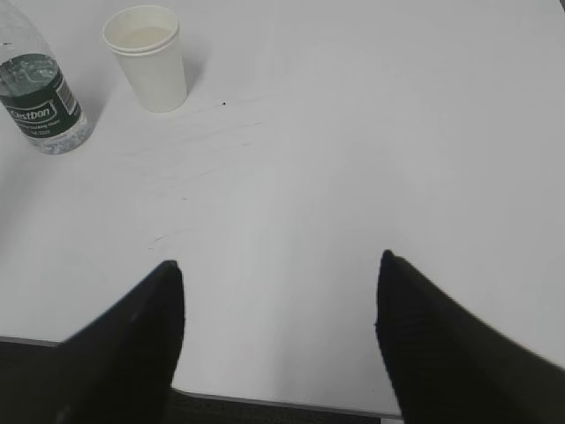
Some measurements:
Prompt: Judging by depth only, is pixel column 432, row 365 nearer to the viewer than the cup at column 148, row 55?
[A] No
[B] Yes
Response: B

Prompt: Please tell me whether pixel column 329, row 278 or pixel column 185, row 105 is farther from the camera.
[A] pixel column 185, row 105
[B] pixel column 329, row 278
Response: A

Prompt: What distance is pixel column 7, row 36 from the camera at?
[A] 345 millimetres
[B] 206 millimetres
Response: A

Prompt: Find the distance between pixel column 75, row 215 and the camera.
[A] 92 millimetres
[B] 397 millimetres
[C] 44 millimetres
[D] 191 millimetres
Response: B

Prompt: Checking: how far is pixel column 327, row 253 from my camera right now?
[A] 177 millimetres
[B] 370 millimetres
Response: B

